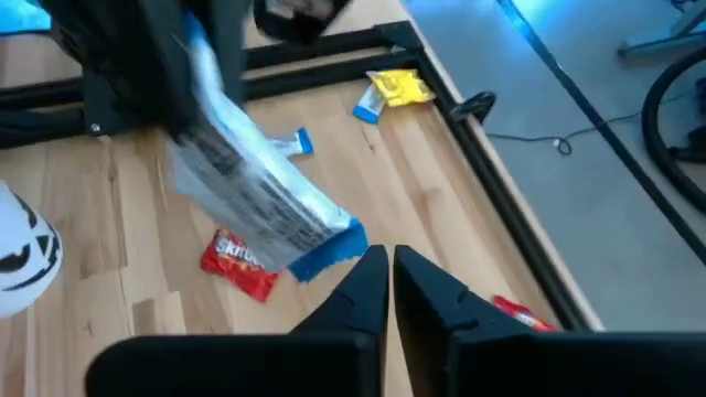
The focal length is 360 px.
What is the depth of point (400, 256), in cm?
9.7
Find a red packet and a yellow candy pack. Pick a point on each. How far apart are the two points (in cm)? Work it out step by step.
Red packet: pixel (228, 260), depth ≈ 36.0 cm
Yellow candy pack: pixel (403, 88), depth ≈ 48.4 cm
Gap in the image plane ≈ 28.5 cm
Depth gap = 48.4 − 36.0 = 12.4 cm
Total distance = √(gap in the image plane² + depth gap²) = √(28.5² + 12.4²) = 31.1 cm
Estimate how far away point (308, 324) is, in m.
0.061
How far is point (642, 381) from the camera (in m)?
0.035
